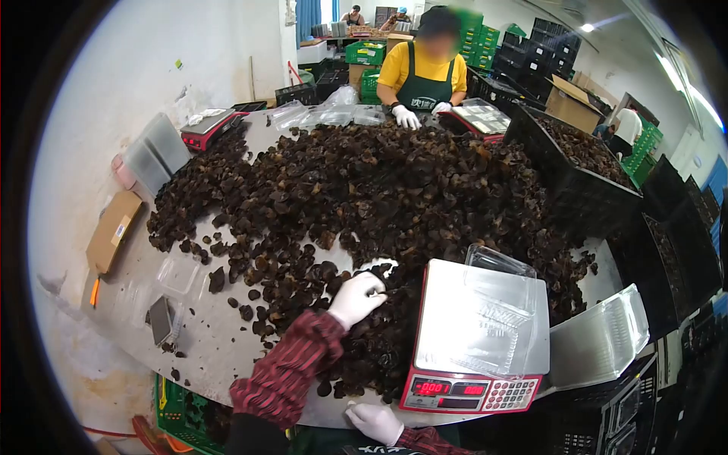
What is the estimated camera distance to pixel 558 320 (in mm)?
477

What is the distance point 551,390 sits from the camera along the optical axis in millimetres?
378

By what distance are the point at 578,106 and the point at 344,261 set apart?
2.552 metres

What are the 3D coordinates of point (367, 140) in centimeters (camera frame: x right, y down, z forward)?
(-4.8, -28.2, 62.4)

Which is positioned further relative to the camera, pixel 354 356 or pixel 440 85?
pixel 440 85

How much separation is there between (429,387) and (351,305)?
21.5 cm

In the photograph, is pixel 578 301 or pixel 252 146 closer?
pixel 578 301

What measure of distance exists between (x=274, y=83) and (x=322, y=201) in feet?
7.190

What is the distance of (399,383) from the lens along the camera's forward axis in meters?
0.413

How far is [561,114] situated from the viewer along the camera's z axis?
159.2 cm

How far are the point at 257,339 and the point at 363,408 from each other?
0.277 metres

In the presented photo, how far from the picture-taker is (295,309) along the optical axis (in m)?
0.471

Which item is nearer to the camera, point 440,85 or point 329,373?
point 329,373

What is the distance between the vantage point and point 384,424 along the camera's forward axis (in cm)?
31.9

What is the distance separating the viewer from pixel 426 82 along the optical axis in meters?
0.944

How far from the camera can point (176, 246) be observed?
0.535 metres

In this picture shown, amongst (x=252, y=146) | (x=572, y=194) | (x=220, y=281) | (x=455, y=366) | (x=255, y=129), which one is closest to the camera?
(x=455, y=366)

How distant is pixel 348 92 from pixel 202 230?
90.56 inches

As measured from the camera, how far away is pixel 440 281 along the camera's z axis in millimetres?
446

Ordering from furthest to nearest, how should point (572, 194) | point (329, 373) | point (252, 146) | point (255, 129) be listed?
point (255, 129), point (252, 146), point (572, 194), point (329, 373)

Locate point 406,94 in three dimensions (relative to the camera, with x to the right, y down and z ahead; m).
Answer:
(0.111, -0.724, 1.002)

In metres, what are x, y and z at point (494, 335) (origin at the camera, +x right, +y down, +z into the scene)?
(0.209, 0.183, 0.381)

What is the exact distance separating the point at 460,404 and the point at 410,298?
25.2 cm
